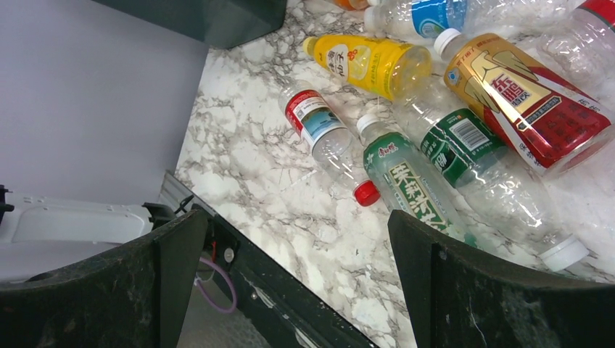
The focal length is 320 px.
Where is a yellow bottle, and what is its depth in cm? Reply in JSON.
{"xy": [381, 64], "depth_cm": 36.1}
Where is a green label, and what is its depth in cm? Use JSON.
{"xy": [460, 139], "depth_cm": 30.1}
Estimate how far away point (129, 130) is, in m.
0.77
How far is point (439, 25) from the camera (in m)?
0.34
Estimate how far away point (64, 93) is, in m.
0.66
